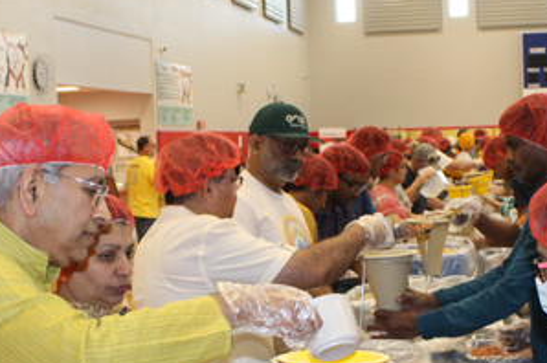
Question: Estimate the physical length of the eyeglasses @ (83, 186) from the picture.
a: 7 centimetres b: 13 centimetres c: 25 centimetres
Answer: b

